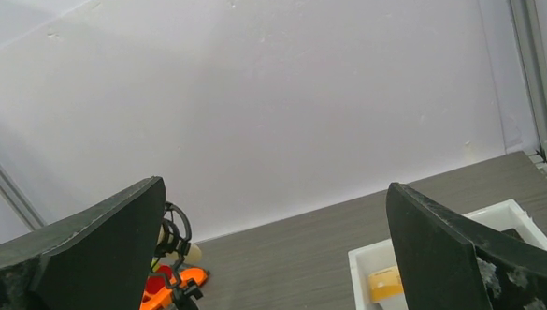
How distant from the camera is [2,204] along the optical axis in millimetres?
1036

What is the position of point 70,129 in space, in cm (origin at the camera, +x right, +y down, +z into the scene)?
(-46.9, -5.9, 93.6)

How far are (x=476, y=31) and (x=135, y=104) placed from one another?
0.69 metres

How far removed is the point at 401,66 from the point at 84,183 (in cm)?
78.4

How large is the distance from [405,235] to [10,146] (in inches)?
43.34

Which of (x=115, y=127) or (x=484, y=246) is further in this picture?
(x=115, y=127)

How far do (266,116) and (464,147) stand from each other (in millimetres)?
401

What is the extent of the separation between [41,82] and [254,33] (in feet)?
1.64

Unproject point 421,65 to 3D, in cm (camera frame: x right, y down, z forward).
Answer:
(27.3, -16.6, 73.6)

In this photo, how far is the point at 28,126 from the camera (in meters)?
0.95

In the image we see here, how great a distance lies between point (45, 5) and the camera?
809mm

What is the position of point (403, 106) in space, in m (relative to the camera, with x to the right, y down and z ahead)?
(0.252, -0.094, 0.777)

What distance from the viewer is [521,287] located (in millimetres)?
67

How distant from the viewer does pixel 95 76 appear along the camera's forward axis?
0.86 metres

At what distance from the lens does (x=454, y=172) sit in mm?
795

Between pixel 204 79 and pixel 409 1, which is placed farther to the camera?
pixel 204 79

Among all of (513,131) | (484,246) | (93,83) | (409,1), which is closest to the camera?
(484,246)

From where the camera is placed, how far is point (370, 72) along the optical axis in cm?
75.8

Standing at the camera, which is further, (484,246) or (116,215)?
(116,215)

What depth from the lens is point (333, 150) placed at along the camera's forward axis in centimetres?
84.4

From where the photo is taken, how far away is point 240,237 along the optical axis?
92.8 centimetres

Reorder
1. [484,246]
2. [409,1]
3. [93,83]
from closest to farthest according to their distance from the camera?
1. [484,246]
2. [409,1]
3. [93,83]

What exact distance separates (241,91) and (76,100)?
15.06 inches
